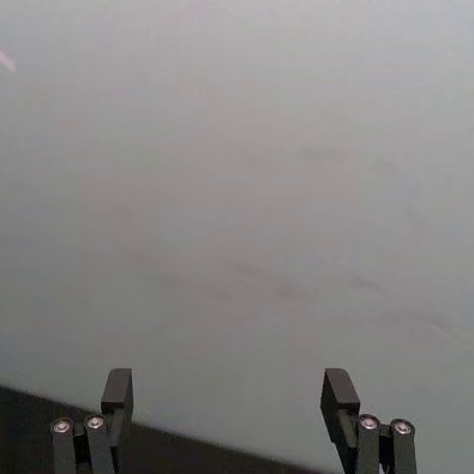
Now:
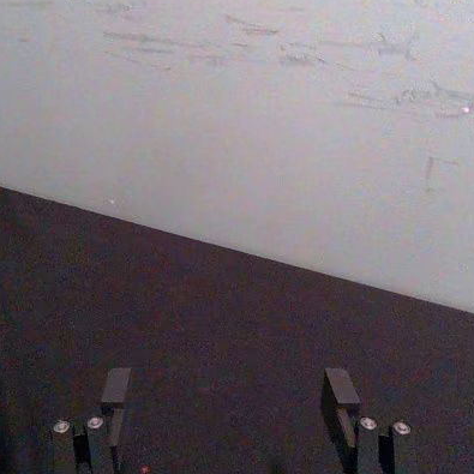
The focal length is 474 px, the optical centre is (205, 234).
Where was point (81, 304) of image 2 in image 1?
out of view
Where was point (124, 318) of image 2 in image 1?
out of view
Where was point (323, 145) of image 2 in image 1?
[320, 360]
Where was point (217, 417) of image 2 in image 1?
out of view
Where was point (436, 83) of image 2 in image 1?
[406, 309]
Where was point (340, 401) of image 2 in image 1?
on the gripper
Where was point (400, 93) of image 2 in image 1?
[377, 317]
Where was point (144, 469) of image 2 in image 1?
out of view
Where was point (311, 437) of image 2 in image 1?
out of view
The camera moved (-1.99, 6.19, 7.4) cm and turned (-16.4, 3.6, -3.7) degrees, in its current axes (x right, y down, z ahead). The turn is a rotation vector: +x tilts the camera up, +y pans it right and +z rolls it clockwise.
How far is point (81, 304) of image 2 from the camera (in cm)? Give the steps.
Same point in image 1: out of view, so can't triangulate
Estimated depth ~ 32.9 cm
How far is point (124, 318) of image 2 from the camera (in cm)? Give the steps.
Same point in image 1: out of view, so can't triangulate
Estimated depth ~ 32.2 cm
